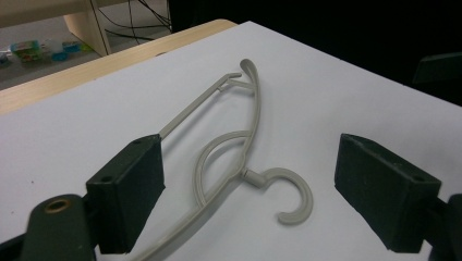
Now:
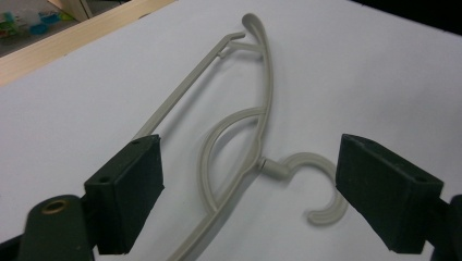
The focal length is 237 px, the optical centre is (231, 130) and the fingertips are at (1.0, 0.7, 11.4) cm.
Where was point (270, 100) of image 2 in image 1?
[257, 125]
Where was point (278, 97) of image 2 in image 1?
[263, 124]
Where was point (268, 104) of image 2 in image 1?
[254, 128]
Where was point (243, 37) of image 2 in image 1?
[240, 76]
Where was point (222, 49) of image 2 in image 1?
[222, 84]
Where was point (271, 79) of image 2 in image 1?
[259, 110]
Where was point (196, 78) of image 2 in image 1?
[198, 105]
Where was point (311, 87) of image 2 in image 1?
[291, 118]
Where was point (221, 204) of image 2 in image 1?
[209, 200]
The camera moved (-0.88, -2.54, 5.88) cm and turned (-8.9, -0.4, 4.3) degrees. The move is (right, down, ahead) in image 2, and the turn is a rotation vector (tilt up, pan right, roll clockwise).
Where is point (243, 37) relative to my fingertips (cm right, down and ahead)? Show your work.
Match in image 1: (240, 76)
Lens distortion: small
Without the rotation = (240, 76) rotated by (8.9, 0.4, -4.3) degrees = (236, 35)
Disparity in x = 236 − 243 = -7 px, too small to triangulate
Depth ≈ 34.0 cm
Right of the camera = (x − centre x) × depth ÷ focal length = (243 − 231) × 34.0 ÷ 237 = 1.7 cm
Down from the camera = (y − centre y) × depth ÷ focal length = (37 − 130) × 34.0 ÷ 237 = -13.3 cm
From the fingertips = (right, down, depth) − fingertips = (1.7, -13.3, 34.0) − (1.0, 0.7, 11.4) = (0.7, -14.0, 22.6) cm
Between the fingers? no
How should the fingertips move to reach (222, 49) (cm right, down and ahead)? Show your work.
Match in image 1: (222, 84)
Lens distortion: small
Without the rotation = (222, 84) rotated by (8.9, 0.4, -4.3) degrees = (218, 45)
Disparity in x = 218 − 222 = -4 px, too small to triangulate
Depth ≈ 31.8 cm
Right of the camera = (x − centre x) × depth ÷ focal length = (222 − 231) × 31.8 ÷ 237 = -1.2 cm
Down from the camera = (y − centre y) × depth ÷ focal length = (49 − 130) × 31.8 ÷ 237 = -10.9 cm
From the fingertips = (right, down, depth) − fingertips = (-1.2, -10.9, 31.8) − (1.0, 0.7, 11.4) = (-2.2, -11.6, 20.4) cm
Between the fingers? no
